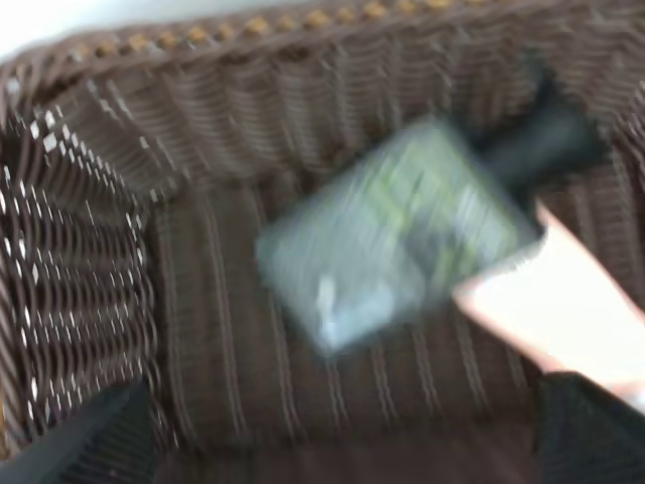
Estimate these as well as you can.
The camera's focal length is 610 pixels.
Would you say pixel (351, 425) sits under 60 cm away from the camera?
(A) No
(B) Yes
B
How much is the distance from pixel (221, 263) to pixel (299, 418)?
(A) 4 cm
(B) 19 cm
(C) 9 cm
C
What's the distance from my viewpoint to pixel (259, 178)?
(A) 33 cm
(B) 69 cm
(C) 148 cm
A
